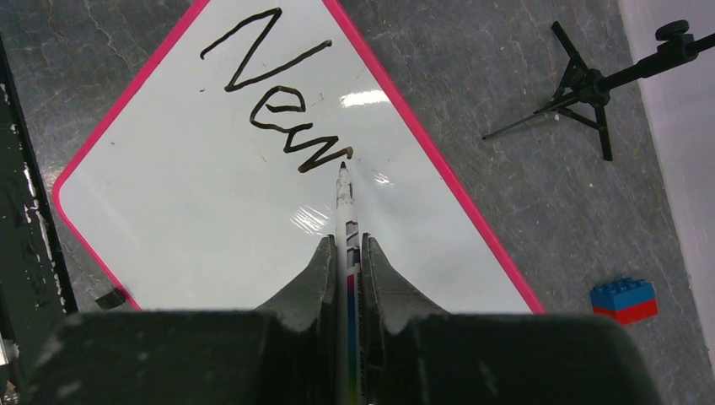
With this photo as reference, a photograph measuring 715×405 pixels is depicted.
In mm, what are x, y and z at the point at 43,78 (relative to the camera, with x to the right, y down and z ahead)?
(-274, -110, 317)

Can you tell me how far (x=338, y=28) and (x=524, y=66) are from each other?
14.03 inches

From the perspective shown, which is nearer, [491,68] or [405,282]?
[405,282]

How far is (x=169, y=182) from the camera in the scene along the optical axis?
0.246 meters

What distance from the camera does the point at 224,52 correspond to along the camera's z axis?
0.203 metres

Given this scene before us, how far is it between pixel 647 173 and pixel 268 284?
52.4cm

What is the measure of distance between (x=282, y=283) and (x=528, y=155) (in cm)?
34.5

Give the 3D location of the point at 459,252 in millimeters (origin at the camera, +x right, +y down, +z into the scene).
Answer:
(57, 27, 201)

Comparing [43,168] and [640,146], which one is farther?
[640,146]

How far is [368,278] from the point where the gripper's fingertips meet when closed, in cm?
5.4

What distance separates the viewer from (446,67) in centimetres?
42.0

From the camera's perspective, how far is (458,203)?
7.55 inches

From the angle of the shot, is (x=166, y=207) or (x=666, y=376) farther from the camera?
(x=666, y=376)

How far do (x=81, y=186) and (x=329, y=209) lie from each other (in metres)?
0.200

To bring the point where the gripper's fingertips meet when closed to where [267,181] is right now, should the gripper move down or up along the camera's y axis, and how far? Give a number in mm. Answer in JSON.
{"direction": "up", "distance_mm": 30}

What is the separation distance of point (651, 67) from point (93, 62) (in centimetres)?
50.8

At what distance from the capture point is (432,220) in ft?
0.654

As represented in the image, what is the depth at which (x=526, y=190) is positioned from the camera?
439 millimetres

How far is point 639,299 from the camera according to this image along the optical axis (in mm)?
436

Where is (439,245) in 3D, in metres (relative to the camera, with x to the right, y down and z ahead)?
(0.047, 0.023, 0.204)

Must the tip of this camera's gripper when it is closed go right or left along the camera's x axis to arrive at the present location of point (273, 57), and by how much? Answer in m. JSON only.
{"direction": "left", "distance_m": 0.043}

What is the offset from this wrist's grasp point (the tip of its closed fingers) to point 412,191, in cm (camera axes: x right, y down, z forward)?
(3.2, -2.3, 4.8)

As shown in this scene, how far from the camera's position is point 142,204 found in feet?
0.856

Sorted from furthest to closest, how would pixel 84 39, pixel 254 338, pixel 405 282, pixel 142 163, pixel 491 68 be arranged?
pixel 491 68 → pixel 84 39 → pixel 142 163 → pixel 405 282 → pixel 254 338

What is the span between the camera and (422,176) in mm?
193

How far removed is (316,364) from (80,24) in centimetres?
41.0

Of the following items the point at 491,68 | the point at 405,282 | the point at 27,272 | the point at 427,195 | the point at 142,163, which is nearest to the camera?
the point at 405,282
